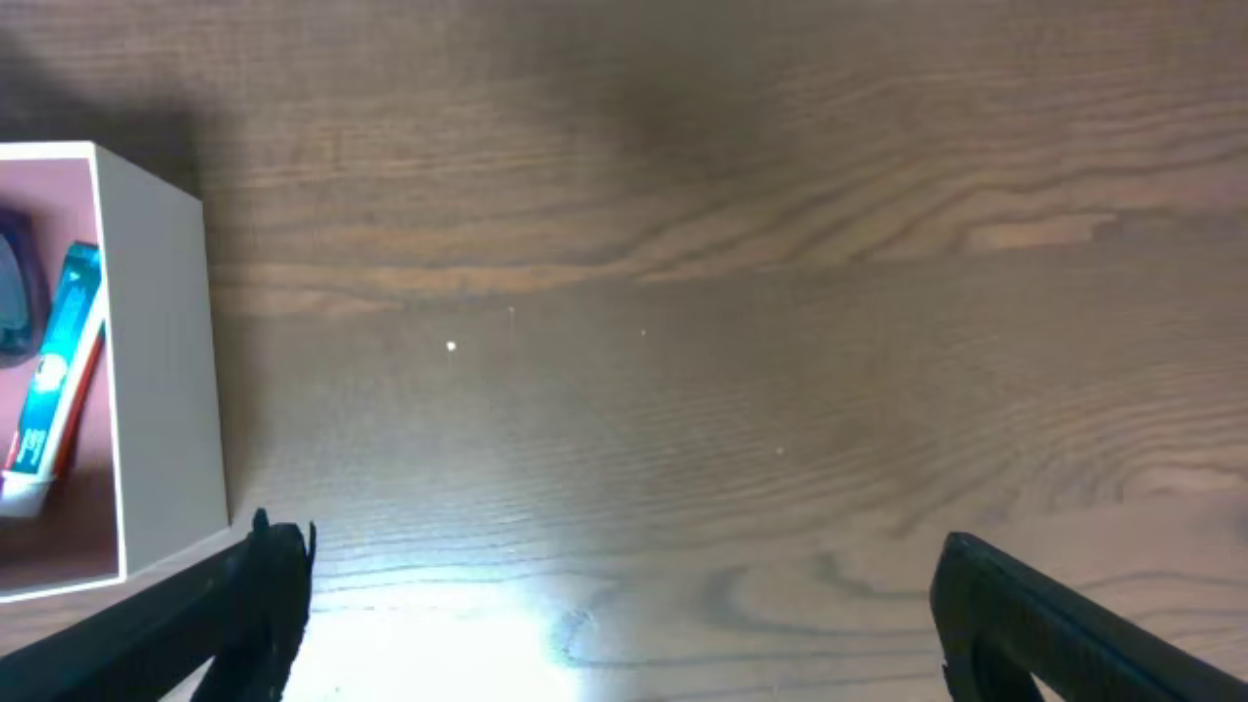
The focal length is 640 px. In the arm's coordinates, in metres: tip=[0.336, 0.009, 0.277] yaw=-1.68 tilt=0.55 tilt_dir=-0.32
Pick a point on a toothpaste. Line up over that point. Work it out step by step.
Toothpaste: pixel (75, 324)
Where the gripper would land: (559, 456)
Offset right in the image ≈ -0.255 m
Offset up in the image ≈ 0.069 m
Image right, in the arm's axes = (cos(yaw), sin(yaw)) = (cos(-1.68), sin(-1.68)) = (-0.109, -0.994)
Image up, in the arm's axes = (-sin(yaw), cos(yaw)) = (0.994, -0.109)
Move = offset right × image right + offset up × image up = -0.255 × (-0.109, -0.994) + 0.069 × (0.994, -0.109) = (0.096, 0.246) m
New position = tip + move = (0.336, 0.009) + (0.096, 0.246) = (0.432, 0.255) m
Length of the move = √(0.096² + 0.246²) = 0.264 m
Lined up before the move (within 0.02 m)? 0.264 ≥ 0.02, so no
